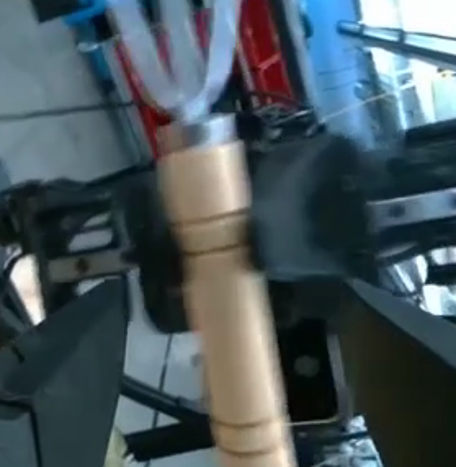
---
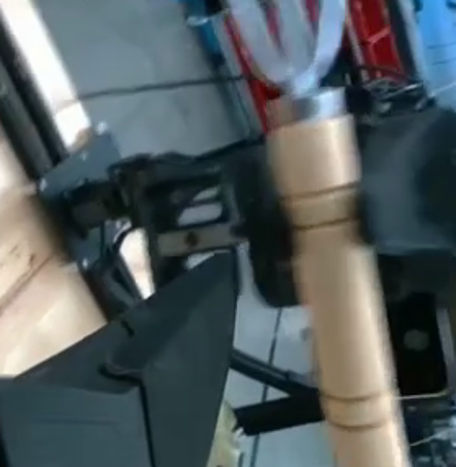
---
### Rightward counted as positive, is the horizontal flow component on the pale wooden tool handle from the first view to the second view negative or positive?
positive

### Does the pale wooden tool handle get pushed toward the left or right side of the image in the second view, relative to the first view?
right

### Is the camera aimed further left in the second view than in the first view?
yes

